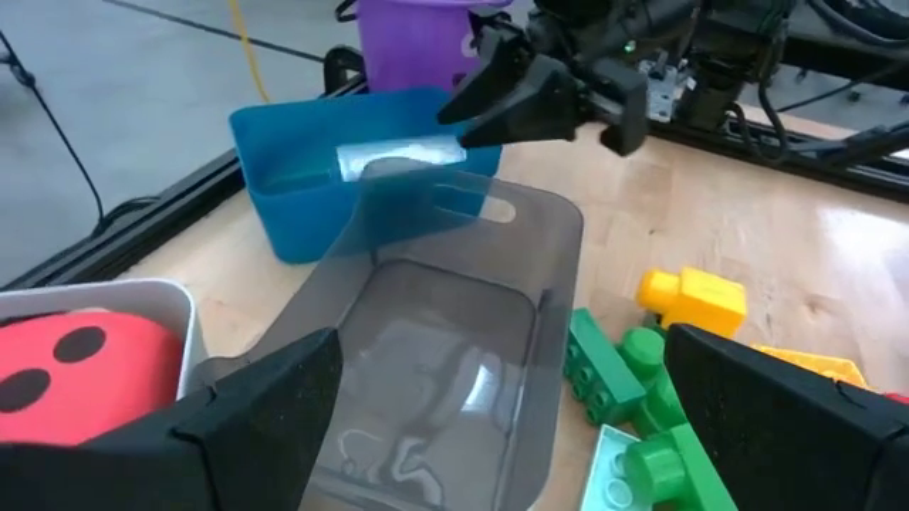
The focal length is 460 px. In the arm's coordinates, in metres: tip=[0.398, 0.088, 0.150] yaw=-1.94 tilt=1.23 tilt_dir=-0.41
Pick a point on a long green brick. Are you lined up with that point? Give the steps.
Long green brick: pixel (607, 388)
Spot straight below the gripper: below the image
Gap right in the image ≈ 0.082 m
Gap up in the image ≈ 0.073 m
Image right, in the arm's axes = (cos(yaw), sin(yaw)) = (cos(-1.94), sin(-1.94)) = (-0.361, -0.933)
Image up, in the arm's axes = (-sin(yaw), cos(yaw)) = (0.933, -0.361)
Move = gap right × image right + gap up × image up = 0.082 × (-0.361, -0.933) + 0.073 × (0.933, -0.361) = (0.039, -0.103) m
Goal = tip + move = (0.398, 0.088) + (0.039, -0.103) = (0.437, -0.015) m
Distance to move = √(0.039² + (-0.103)²) = 0.110 m
Lined up (within 0.02 m)? 0.110 ≥ 0.02, so no
